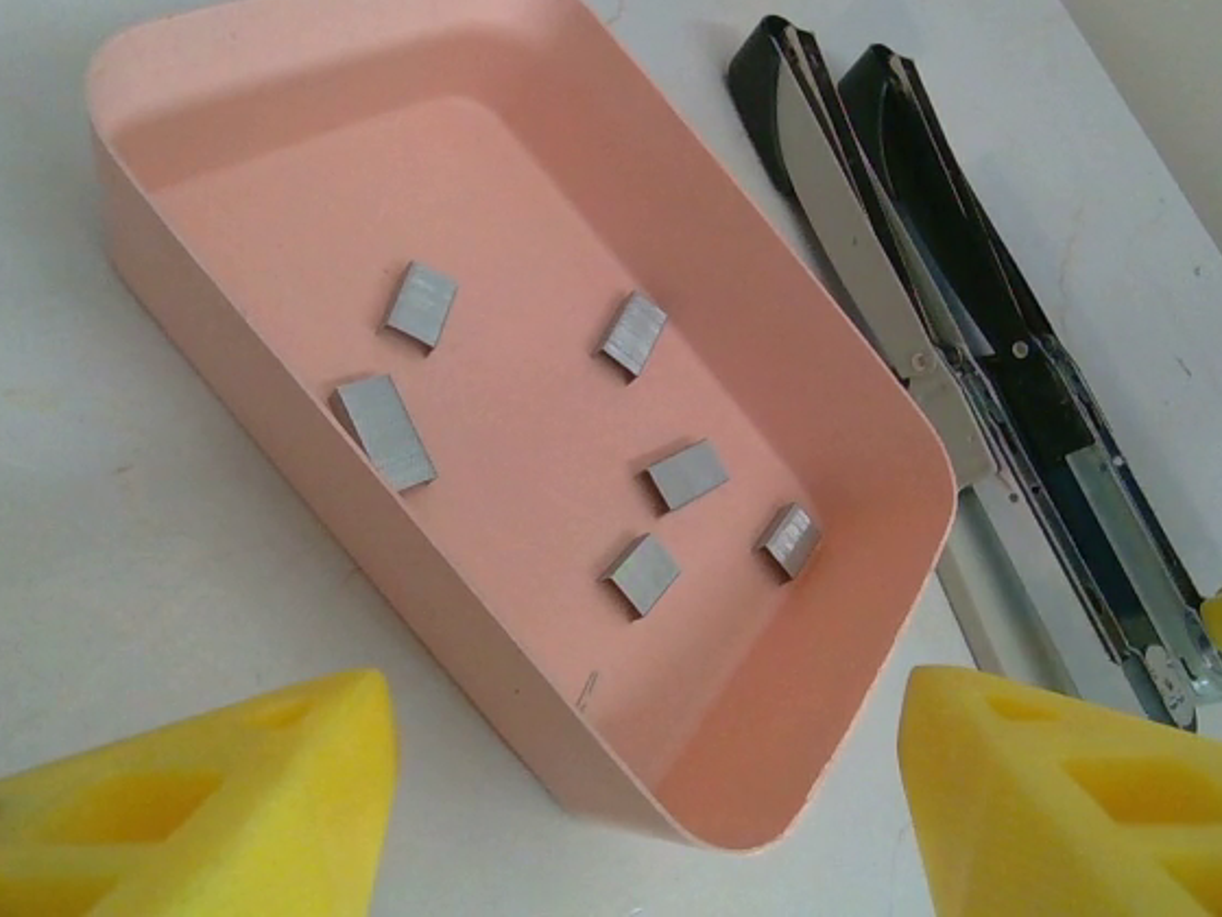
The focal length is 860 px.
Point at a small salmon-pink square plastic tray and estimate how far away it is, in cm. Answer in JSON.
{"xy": [175, 284], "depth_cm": 14.7}
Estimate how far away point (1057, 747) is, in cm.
7.1
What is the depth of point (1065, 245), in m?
0.45
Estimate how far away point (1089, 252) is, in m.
0.46
